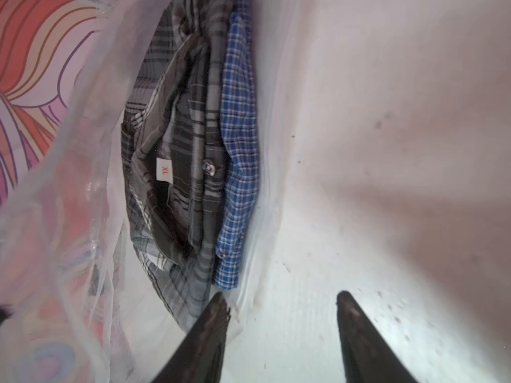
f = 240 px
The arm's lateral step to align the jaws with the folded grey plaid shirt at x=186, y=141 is 80 mm to the left.
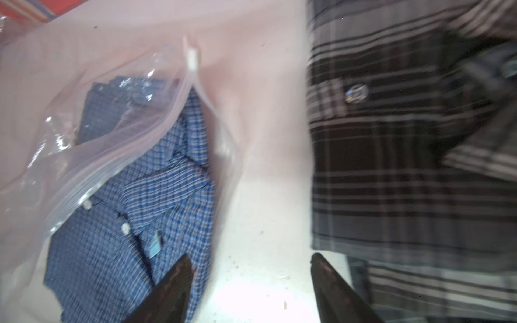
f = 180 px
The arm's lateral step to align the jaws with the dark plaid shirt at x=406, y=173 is 107 mm to the right.
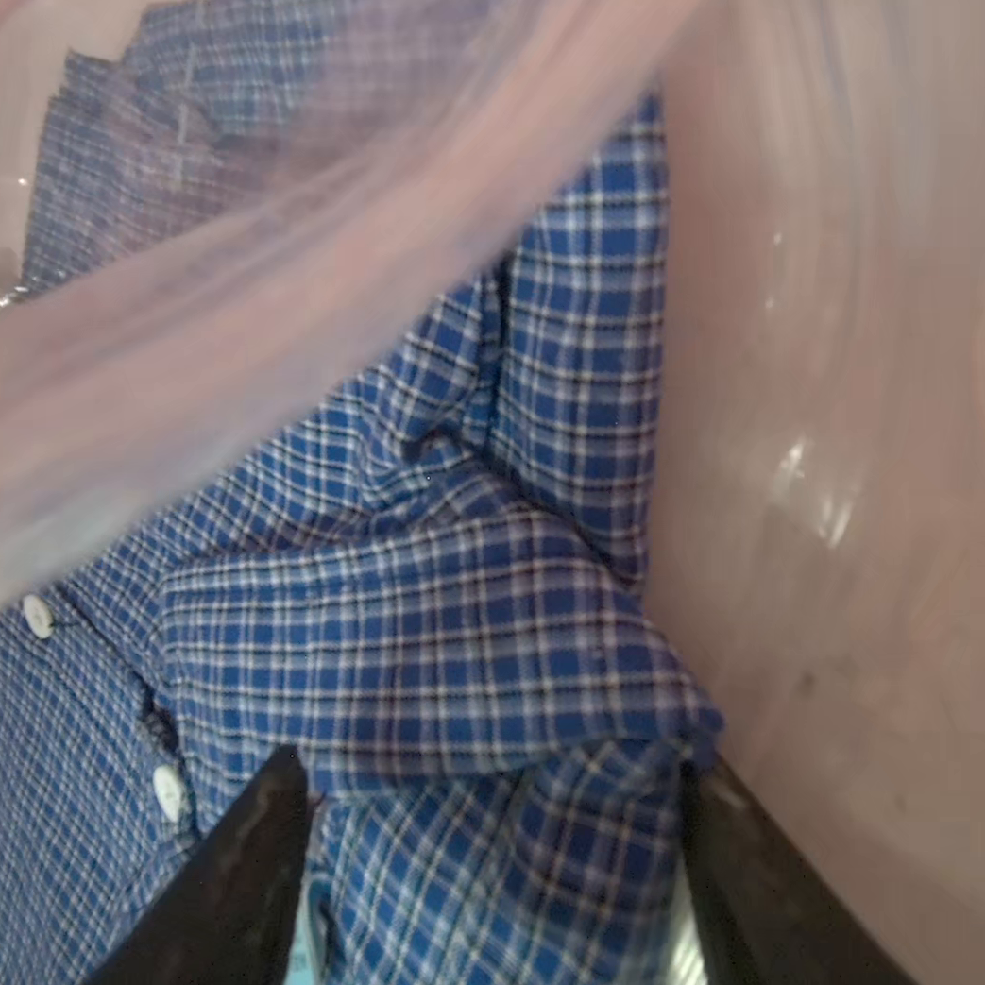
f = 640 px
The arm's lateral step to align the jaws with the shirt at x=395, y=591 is 19 mm to the left.
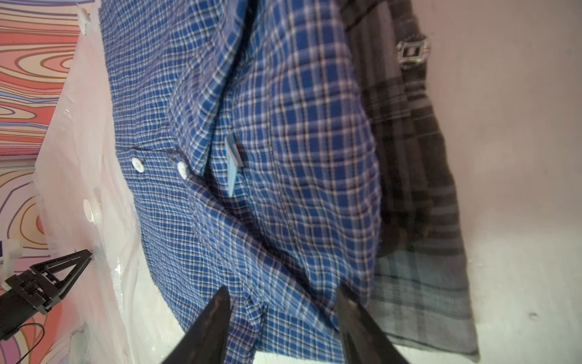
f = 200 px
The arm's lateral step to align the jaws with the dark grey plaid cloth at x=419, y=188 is 63 mm to the right.
